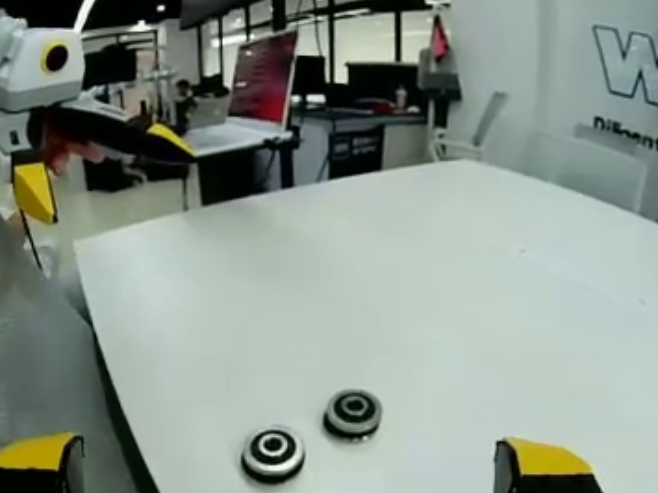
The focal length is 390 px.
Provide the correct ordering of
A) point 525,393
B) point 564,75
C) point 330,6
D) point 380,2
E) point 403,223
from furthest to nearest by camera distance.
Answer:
1. point 330,6
2. point 380,2
3. point 564,75
4. point 403,223
5. point 525,393

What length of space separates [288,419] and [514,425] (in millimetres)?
188

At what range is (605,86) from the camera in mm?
1679

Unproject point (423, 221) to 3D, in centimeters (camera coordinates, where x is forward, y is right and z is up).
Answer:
(69.4, 17.1, 4.5)

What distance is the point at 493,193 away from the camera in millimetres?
905

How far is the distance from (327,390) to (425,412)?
8.5 cm

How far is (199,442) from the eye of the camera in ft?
0.836

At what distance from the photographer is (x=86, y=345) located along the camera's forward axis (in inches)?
13.26

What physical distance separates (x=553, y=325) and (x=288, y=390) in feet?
1.039

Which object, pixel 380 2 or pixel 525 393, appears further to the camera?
pixel 380 2

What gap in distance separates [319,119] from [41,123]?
6.361ft

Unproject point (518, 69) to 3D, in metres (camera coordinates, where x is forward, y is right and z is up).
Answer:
(1.924, 1.120, 1.015)

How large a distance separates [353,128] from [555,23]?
4.588 ft

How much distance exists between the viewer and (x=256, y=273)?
19.49 inches

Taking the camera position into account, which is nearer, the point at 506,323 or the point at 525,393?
the point at 525,393

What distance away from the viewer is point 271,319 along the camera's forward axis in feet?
1.332

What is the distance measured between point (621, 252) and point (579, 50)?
5.763 ft

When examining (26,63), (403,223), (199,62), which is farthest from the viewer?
(199,62)

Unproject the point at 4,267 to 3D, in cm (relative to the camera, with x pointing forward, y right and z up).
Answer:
(26.3, -28.9, -1.9)

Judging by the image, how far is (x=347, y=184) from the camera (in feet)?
2.928

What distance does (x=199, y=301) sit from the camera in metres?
0.429

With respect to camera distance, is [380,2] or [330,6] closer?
[380,2]

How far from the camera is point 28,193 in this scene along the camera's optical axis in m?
0.193
